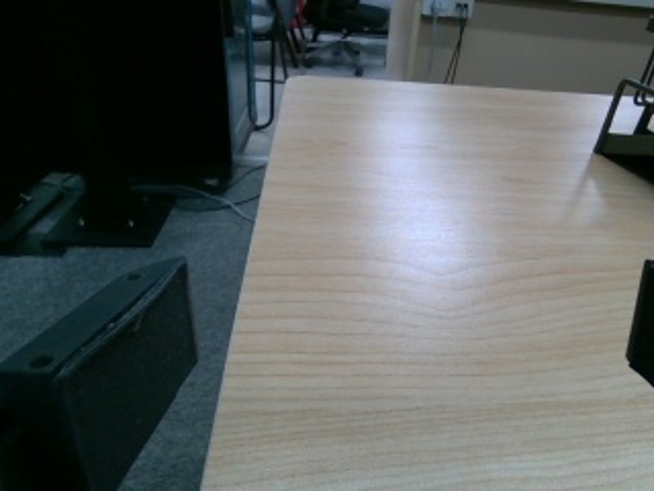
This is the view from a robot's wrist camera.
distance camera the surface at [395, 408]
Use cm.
15.1cm
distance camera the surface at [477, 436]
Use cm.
14.2cm
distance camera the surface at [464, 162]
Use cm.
32.0cm
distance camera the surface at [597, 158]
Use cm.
33.9cm
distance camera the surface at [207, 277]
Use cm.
122.4cm
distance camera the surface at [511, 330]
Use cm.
18.1cm
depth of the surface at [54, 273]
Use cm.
121.5cm
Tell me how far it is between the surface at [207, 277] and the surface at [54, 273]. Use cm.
38.6cm
